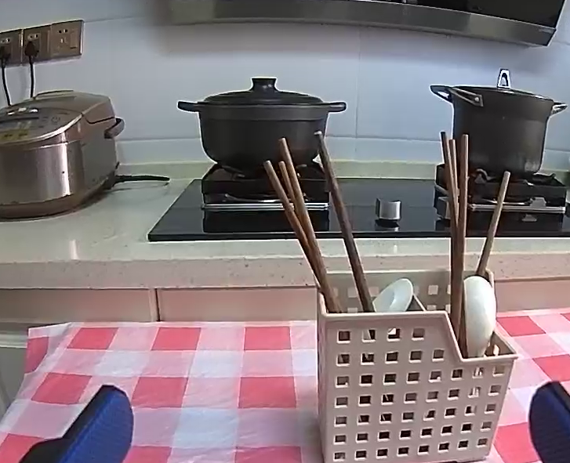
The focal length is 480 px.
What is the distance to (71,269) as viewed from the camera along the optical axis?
0.580 meters

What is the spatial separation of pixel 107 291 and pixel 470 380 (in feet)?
1.523

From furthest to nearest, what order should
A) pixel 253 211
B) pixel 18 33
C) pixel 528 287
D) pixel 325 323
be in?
1. pixel 18 33
2. pixel 253 211
3. pixel 528 287
4. pixel 325 323

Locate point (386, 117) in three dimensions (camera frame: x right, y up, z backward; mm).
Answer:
(244, 280, -1138)

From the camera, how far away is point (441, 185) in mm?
969

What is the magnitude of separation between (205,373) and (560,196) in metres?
0.712

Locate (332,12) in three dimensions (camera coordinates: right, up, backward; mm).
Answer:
(95, 479, -977)

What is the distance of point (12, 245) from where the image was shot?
644 millimetres

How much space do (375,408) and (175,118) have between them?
3.096ft

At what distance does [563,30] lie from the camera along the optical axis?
108.4 centimetres

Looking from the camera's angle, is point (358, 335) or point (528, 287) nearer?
point (358, 335)

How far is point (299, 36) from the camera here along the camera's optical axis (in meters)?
1.079

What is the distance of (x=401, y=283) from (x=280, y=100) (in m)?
0.482

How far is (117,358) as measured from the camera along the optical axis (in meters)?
0.532

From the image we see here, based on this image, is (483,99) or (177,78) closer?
(483,99)

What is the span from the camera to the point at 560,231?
700 mm

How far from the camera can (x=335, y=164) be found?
1.145 m

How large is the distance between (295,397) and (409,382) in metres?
0.167

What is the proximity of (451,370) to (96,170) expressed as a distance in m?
0.775

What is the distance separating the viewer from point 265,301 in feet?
2.014

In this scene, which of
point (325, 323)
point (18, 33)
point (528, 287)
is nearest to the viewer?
point (325, 323)

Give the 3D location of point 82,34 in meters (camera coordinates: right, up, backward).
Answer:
(-0.504, 0.483, -1.050)
